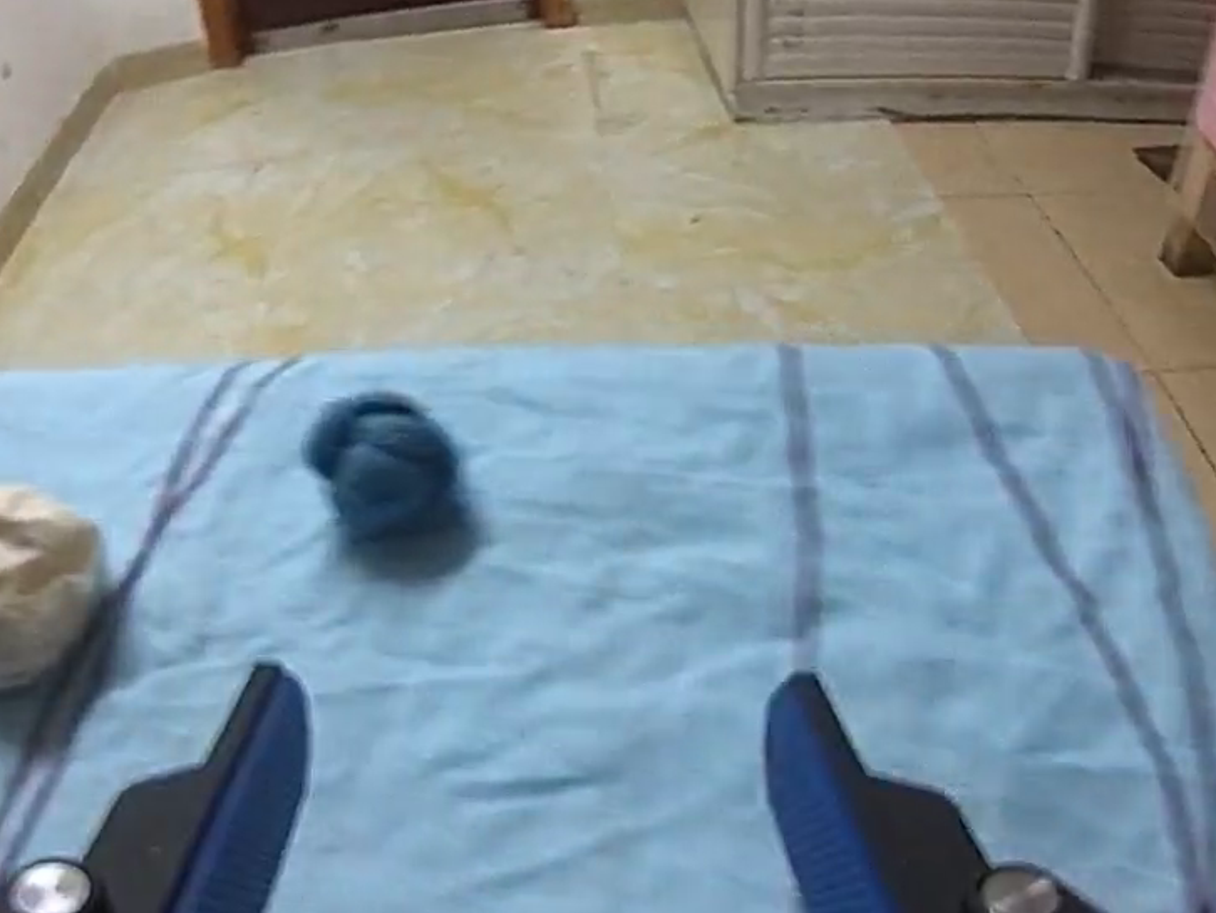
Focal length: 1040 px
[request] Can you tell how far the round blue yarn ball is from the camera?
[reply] 237 mm
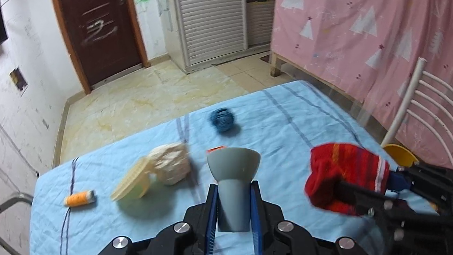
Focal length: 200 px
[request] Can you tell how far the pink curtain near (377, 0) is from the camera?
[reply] 759 mm
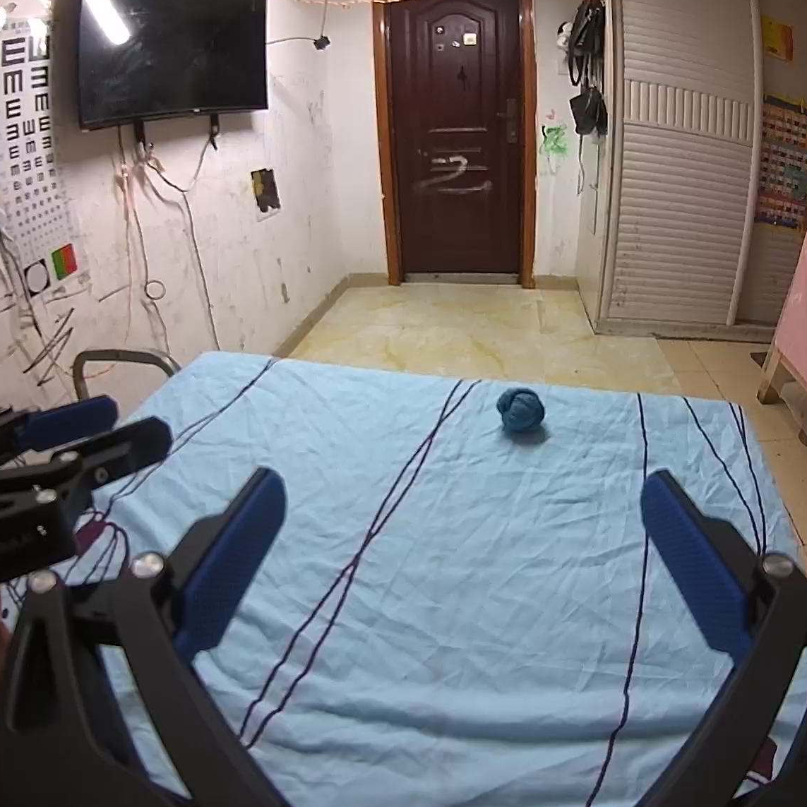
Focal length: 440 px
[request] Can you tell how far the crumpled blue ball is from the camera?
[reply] 325 mm
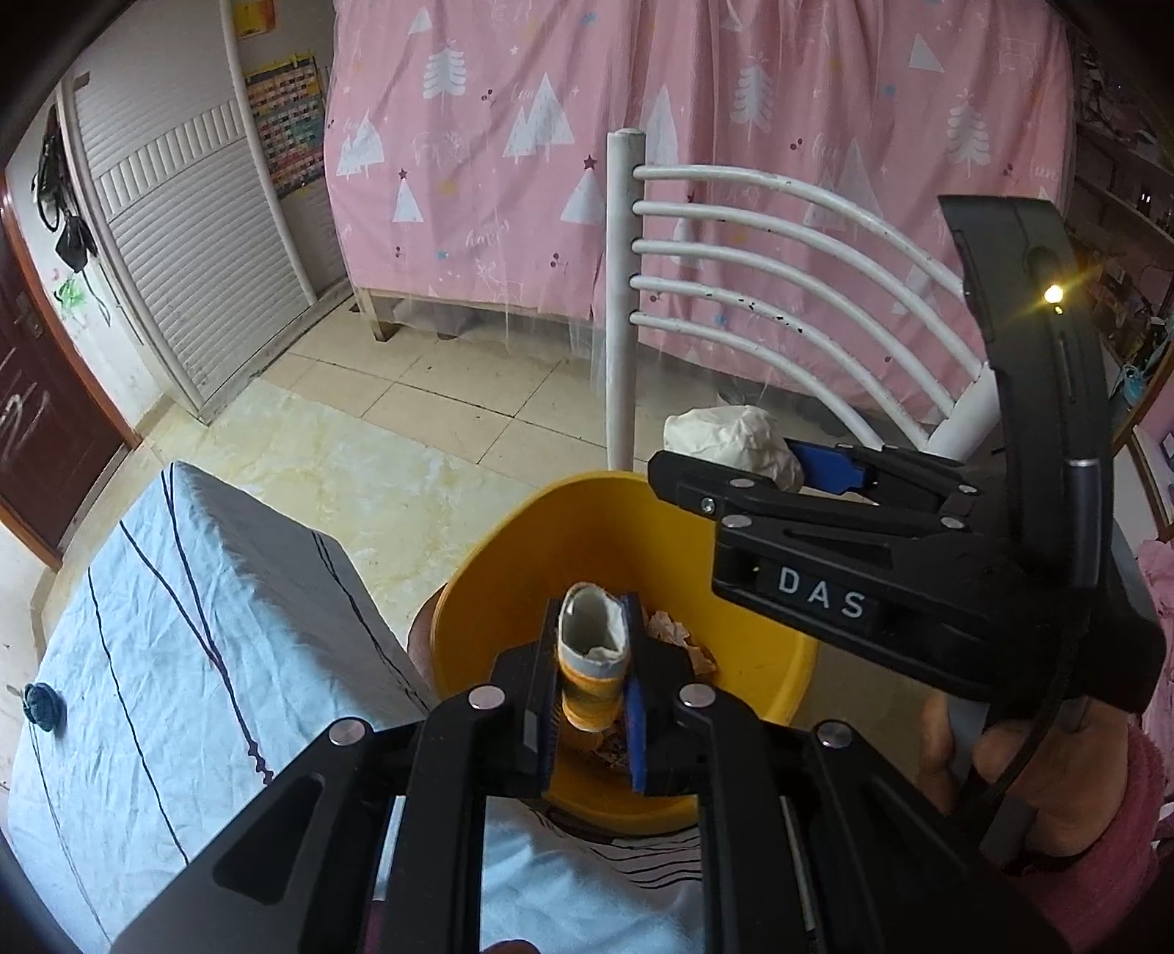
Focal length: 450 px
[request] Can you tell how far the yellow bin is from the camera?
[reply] 299 mm
